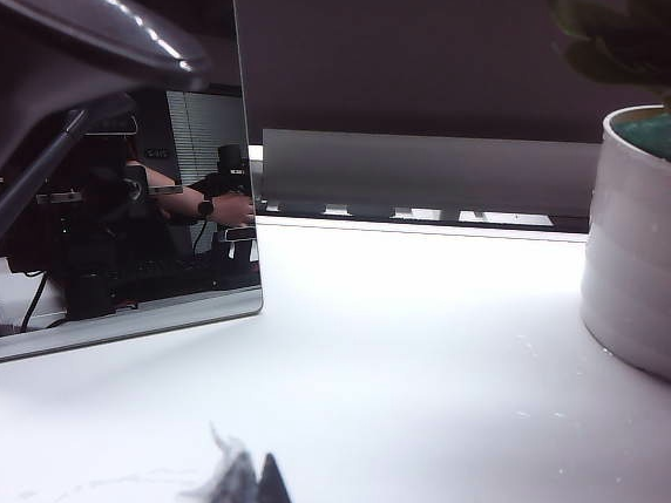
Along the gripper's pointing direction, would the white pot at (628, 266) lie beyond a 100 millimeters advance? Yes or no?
Yes
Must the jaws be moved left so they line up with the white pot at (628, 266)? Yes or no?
No
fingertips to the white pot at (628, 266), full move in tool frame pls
Right 195 millimeters, then down 74 millimeters, then forward 208 millimeters
